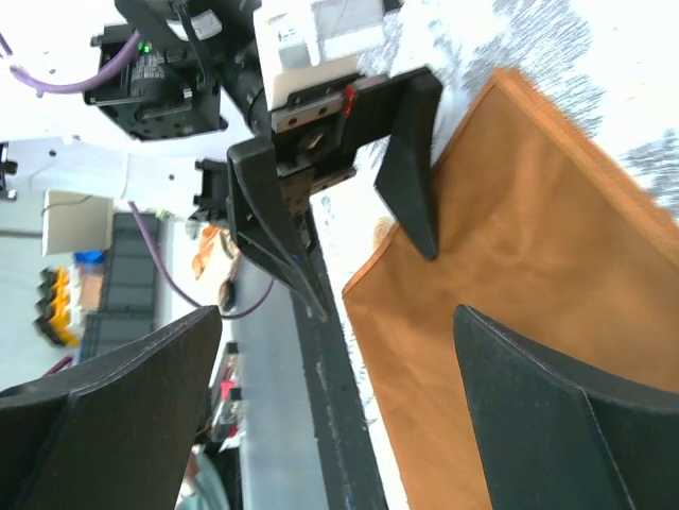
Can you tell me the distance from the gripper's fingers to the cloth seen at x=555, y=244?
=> 13.2cm
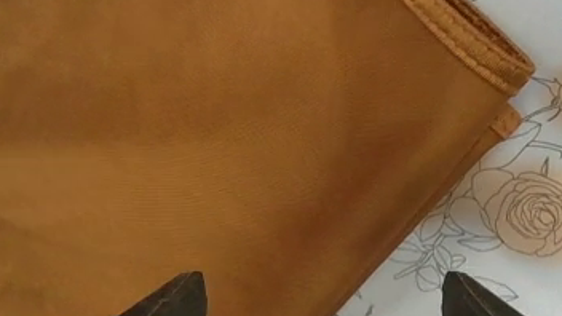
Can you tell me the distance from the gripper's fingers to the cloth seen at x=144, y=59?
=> 12.3cm
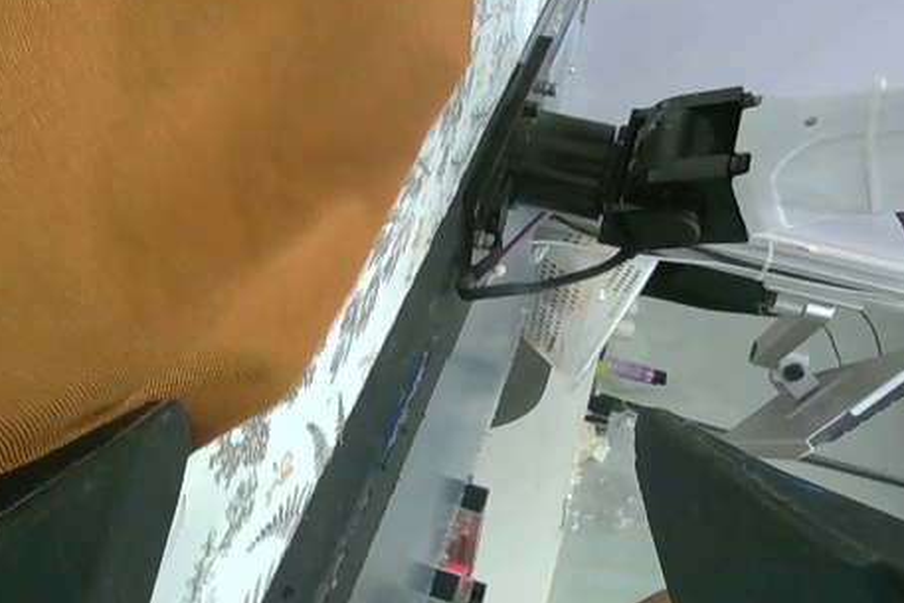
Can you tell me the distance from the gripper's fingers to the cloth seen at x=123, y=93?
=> 7.6cm
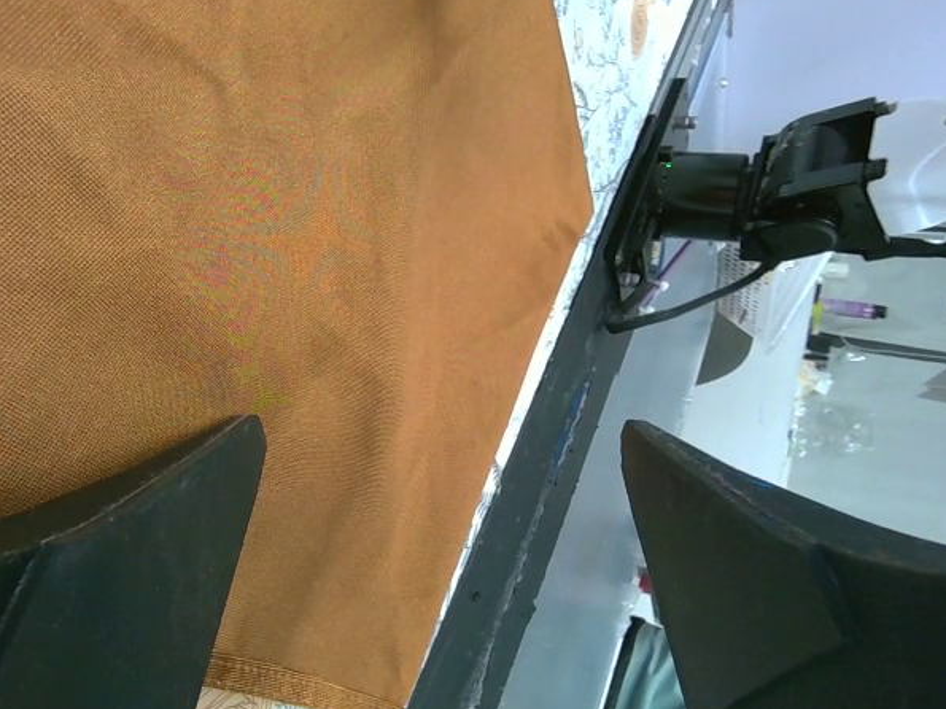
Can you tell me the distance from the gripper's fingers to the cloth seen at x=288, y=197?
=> 6.6cm
